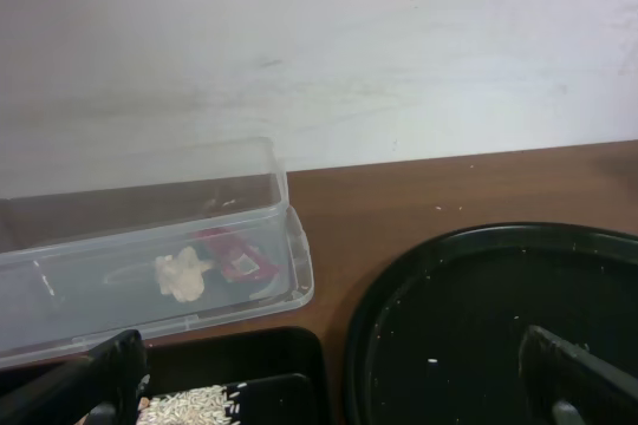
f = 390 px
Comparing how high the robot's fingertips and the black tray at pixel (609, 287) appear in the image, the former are lower.
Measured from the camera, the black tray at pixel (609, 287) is 346 millimetres away.
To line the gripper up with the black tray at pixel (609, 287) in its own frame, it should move 249 millimetres right and 141 millimetres down.
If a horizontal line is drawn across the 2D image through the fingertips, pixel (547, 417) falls below it.
